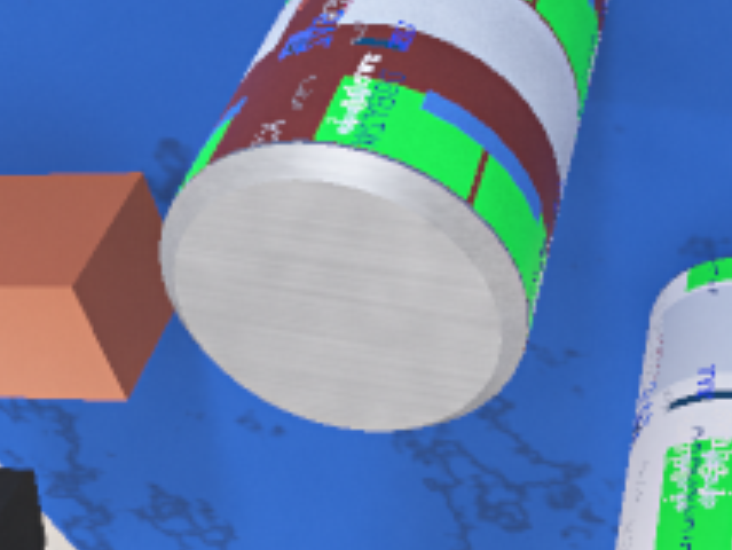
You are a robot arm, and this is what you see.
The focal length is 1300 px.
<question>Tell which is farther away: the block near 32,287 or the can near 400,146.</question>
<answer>The block is farther.</answer>
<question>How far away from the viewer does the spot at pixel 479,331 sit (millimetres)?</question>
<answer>It's roughly 218mm from the lens.</answer>
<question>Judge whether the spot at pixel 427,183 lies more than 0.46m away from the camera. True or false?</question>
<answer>false</answer>
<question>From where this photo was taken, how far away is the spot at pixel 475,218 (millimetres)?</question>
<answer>About 207mm.</answer>
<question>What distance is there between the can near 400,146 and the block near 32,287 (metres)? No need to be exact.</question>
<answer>My estimate is 0.17m.</answer>
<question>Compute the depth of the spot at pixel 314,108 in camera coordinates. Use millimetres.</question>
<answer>214mm.</answer>
